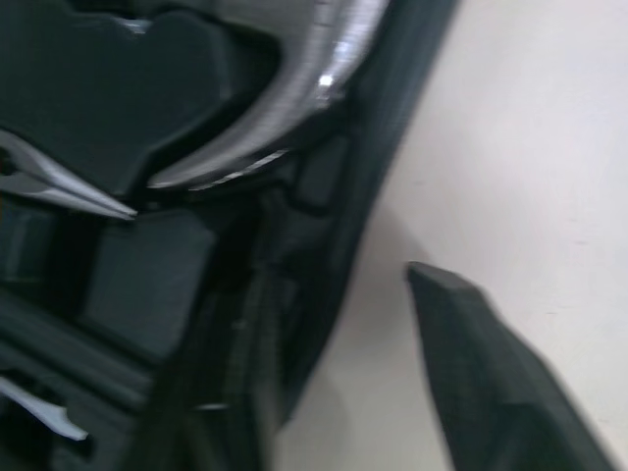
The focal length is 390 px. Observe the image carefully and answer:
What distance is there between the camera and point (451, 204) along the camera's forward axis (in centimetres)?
10.0

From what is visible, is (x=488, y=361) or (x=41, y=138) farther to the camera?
(x=41, y=138)

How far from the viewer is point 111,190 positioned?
0.089m

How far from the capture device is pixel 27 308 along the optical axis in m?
0.103

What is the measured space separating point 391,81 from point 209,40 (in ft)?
0.127

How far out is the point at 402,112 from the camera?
3.28 inches

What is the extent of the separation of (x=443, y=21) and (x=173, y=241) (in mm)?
75

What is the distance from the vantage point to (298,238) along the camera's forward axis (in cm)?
9.3

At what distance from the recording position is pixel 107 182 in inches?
3.51

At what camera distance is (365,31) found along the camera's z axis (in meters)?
0.074

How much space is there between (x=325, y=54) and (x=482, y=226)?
0.191 feet

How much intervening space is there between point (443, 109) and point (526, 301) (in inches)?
2.13

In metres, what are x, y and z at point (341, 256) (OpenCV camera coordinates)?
(0.007, 0.005, 0.094)

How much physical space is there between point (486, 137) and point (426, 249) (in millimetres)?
32

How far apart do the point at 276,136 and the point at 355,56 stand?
22 millimetres

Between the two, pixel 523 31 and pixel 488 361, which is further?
pixel 523 31

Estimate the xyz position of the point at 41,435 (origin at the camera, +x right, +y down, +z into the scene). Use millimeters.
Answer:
(-77, 57, 109)

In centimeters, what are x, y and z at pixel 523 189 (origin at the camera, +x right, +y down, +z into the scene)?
(5.3, -1.2, 9.6)

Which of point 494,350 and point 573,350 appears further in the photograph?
point 573,350

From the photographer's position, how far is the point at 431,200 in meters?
0.101

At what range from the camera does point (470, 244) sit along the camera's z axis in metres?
0.100
